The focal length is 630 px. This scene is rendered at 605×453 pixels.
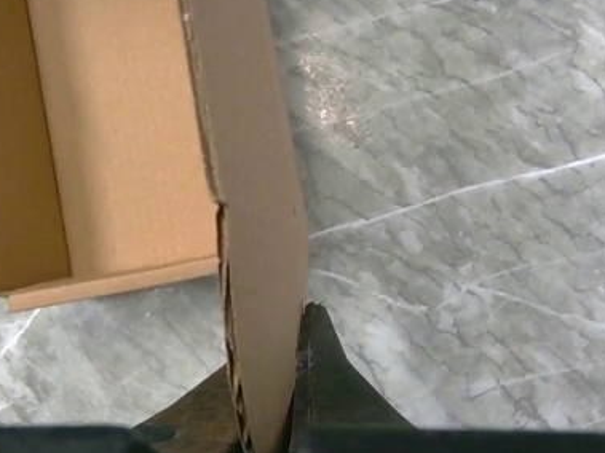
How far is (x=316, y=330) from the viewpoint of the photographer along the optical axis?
0.122 metres

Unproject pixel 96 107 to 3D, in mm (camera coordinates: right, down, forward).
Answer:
(-79, -46, 244)

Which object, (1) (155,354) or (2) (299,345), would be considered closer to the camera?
(2) (299,345)

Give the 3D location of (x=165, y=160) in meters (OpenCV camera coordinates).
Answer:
(-0.052, -0.025, 0.240)

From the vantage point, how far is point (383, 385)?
23.8cm

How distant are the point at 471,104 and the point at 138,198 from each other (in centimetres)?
13.2

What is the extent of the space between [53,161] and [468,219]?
160 millimetres

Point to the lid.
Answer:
(253, 196)

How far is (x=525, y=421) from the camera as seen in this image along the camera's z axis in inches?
9.18

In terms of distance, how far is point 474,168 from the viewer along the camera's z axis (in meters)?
0.238

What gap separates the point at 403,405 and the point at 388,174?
3.48 inches

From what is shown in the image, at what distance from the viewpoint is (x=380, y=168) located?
0.241 metres

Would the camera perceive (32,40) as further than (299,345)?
Yes

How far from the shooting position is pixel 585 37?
9.34 inches

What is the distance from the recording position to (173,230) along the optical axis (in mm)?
239

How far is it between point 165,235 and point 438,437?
21.5cm

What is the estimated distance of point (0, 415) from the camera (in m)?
0.248

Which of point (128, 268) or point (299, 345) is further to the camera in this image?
point (128, 268)
